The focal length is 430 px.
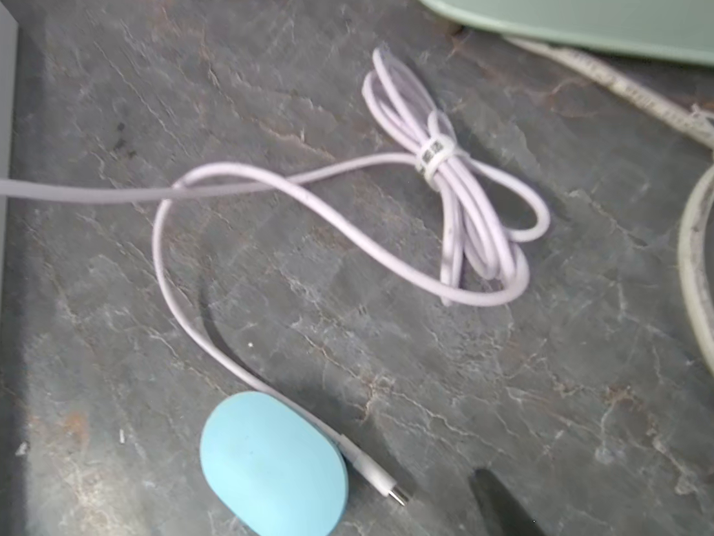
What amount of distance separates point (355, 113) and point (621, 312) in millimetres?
153

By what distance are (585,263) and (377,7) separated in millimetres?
183

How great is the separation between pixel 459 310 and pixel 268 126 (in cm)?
12.8

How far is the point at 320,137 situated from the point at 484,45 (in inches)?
3.76

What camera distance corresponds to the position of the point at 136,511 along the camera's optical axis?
153 mm

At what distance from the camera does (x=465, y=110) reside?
23.2 cm

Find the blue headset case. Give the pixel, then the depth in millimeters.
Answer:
(271,471), 144 millimeters

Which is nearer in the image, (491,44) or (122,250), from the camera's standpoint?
(122,250)

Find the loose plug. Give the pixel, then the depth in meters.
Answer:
(394, 492), 0.170 meters

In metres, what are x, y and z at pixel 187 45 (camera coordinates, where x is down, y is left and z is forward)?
(-0.112, 0.092, 0.226)

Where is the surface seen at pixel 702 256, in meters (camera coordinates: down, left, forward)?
(-0.003, -0.125, 0.185)

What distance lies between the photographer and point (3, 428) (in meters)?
0.14

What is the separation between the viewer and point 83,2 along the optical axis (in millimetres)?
214

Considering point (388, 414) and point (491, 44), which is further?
point (491, 44)

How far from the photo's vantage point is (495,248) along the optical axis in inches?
6.91

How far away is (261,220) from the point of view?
0.685ft

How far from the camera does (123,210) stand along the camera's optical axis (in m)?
0.19

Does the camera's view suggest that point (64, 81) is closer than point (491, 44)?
Yes

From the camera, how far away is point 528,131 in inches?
8.64
